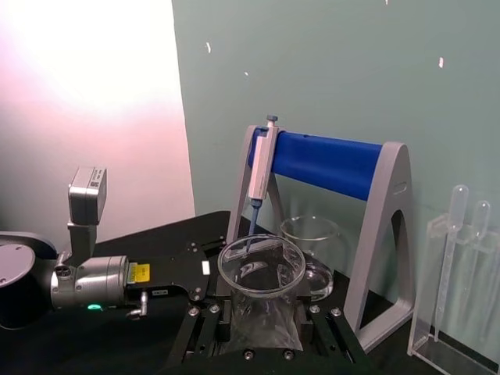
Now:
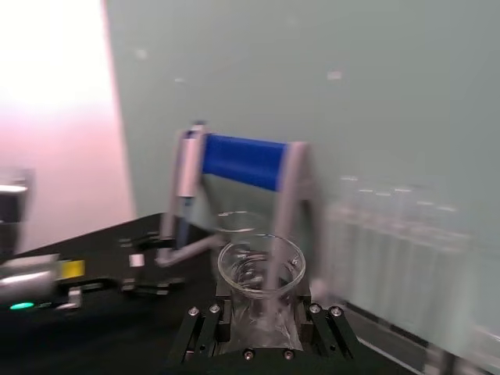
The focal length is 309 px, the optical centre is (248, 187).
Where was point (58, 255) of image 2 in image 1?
[126, 257]
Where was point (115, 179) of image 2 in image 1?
[177, 175]
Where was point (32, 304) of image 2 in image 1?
[103, 306]
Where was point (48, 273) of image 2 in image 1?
[118, 276]
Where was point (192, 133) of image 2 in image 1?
[262, 130]
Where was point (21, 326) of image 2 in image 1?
[92, 320]
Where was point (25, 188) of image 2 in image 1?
[101, 190]
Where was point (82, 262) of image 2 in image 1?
[148, 266]
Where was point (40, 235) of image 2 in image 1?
[108, 227]
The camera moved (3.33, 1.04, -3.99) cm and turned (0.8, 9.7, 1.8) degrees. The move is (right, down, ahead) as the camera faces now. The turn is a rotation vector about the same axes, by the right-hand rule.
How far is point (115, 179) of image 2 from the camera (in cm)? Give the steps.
Same point in image 1: (177, 175)
Lens distortion: small
With the camera's turn undone = (177, 175) rotated by (-0.8, -9.7, -1.8) degrees = (119, 182)
Parallax in x = 119 - 115 = 4 px, too small to triangulate
Estimated depth ~ 107.5 cm
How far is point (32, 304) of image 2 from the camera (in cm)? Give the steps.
Same point in image 1: (103, 306)
Lens distortion: small
With the camera's turn undone = (103, 306) rotated by (-0.8, -9.7, -1.8) degrees = (36, 329)
Parallax in y = 329 - 304 = 25 px
Pixels from centre = 329 - 187 = 142 px
Depth = (focal length * move down - pixels from centre * move ahead) / parallax = (309 * 1.04 - 142 * (-3.99)) / 25 = (321.36 - (-566.58)) / 25 = 887.94 / 25 = 35.5 cm
